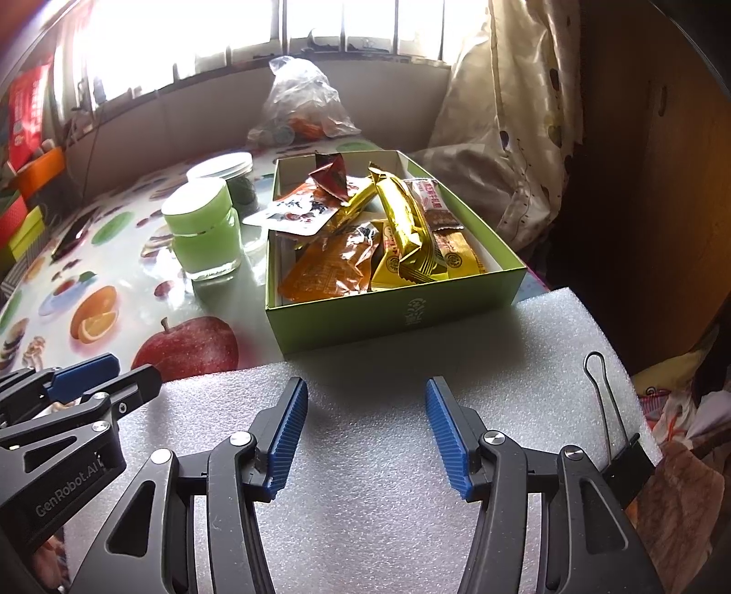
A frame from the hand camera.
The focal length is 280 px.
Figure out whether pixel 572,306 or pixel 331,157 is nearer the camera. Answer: Pixel 572,306.
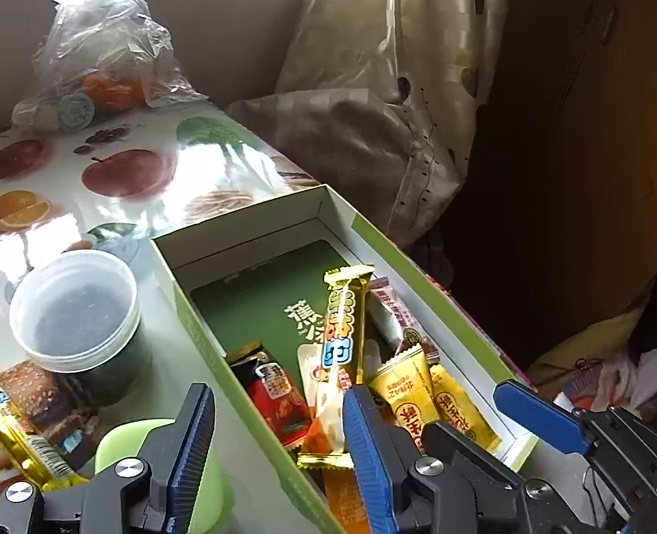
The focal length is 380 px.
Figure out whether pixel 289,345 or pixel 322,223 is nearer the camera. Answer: Pixel 289,345.
